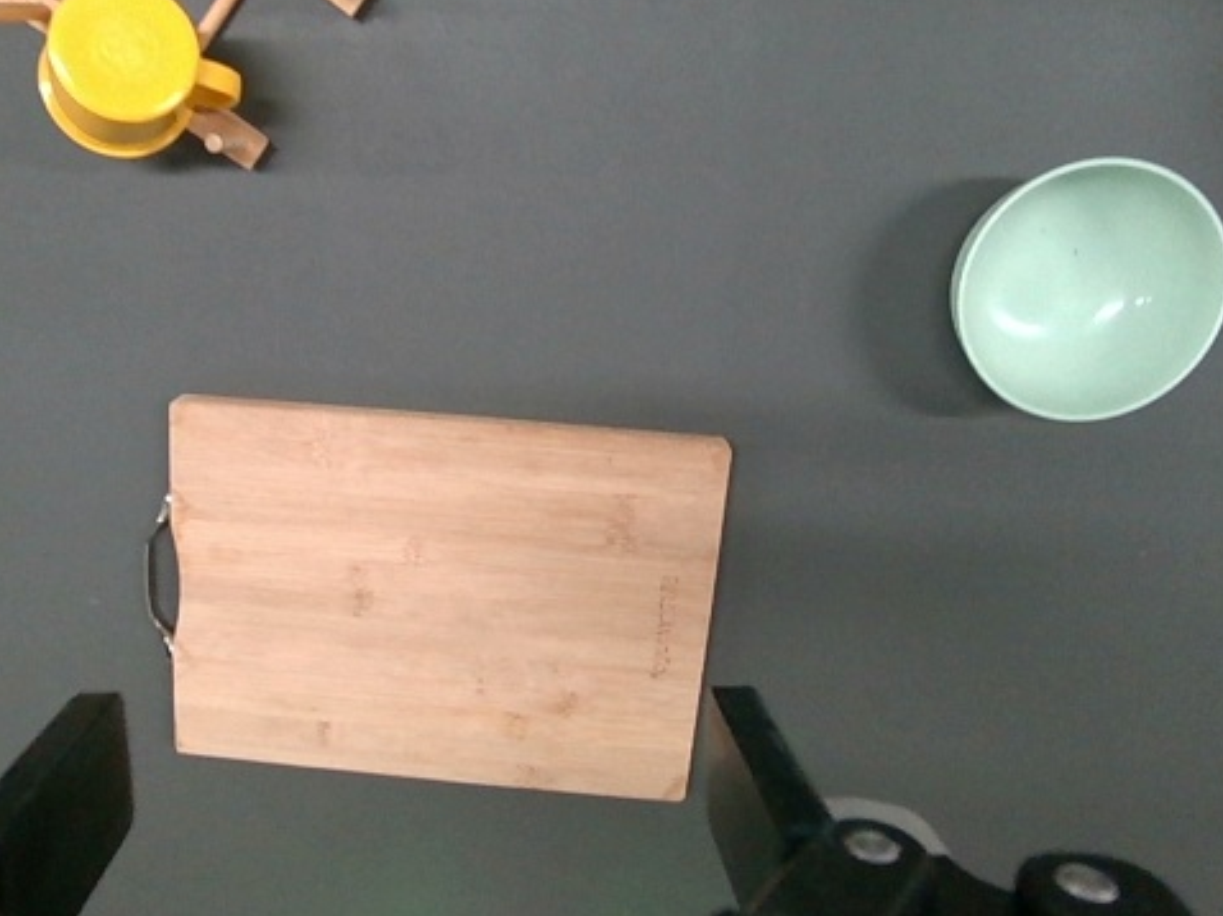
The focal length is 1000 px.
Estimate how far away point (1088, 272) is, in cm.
54.1
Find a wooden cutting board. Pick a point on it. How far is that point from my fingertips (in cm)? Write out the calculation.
Where the fingertips would meet: pixel (421, 754), depth ≈ 16.4 cm
Wooden cutting board: pixel (428, 597), depth ≈ 60.3 cm
Ahead = object depth - fingertip depth = 60.3 - 16.4 = 43.9 cm
Right of the fingertips ≈ -2.3 cm
Down from the fingertips ≈ 7.0 cm
Distance = √(ahead² + right² + down²) = √(43.9² + (-2.3)² + 7.0²) = 44.5 cm
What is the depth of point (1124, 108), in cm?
52.8
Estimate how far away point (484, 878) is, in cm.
65.9
